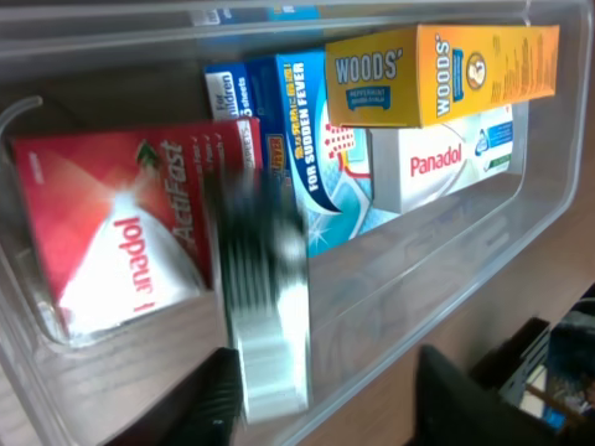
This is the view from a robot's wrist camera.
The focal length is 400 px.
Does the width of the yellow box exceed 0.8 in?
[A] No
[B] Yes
B
